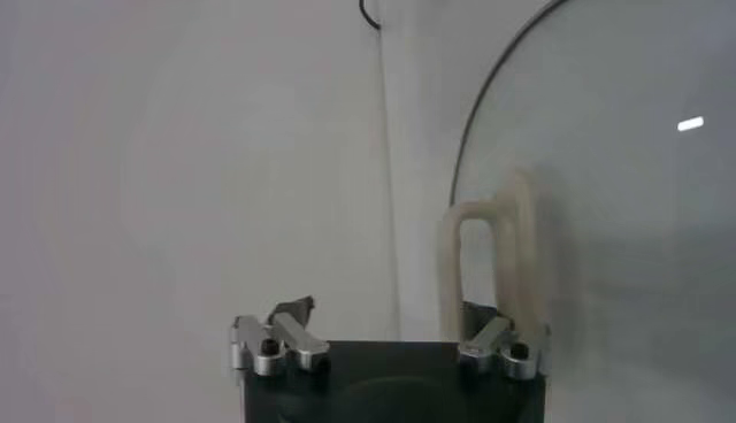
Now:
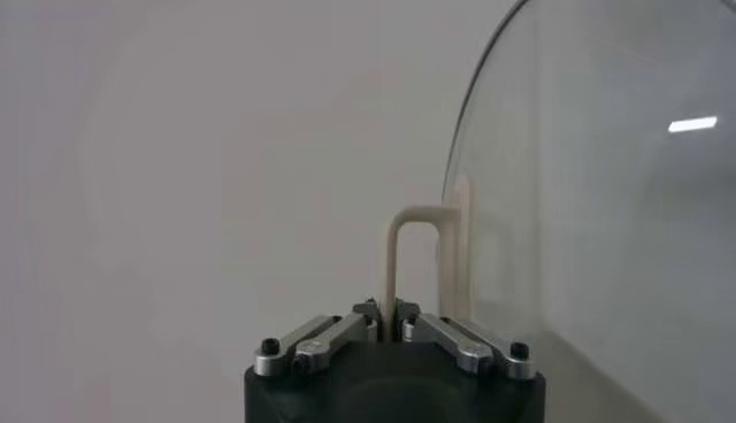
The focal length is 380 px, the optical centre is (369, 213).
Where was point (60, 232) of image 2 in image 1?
out of view
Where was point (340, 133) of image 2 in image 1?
[171, 213]
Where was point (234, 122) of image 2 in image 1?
[36, 198]
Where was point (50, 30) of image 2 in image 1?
out of view
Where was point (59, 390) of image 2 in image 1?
out of view
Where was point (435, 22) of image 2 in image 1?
[277, 103]
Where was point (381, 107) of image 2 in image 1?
[218, 185]
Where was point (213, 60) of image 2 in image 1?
[14, 126]
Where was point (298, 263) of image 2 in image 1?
[110, 369]
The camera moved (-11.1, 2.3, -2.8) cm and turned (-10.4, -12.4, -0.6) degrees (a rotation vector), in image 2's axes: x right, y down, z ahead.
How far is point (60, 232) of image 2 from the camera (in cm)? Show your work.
In image 1: out of view, so can't triangulate
Depth ≈ 62.6 cm
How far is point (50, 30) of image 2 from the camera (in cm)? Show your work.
In image 1: out of view, so can't triangulate
Depth ≈ 57.1 cm
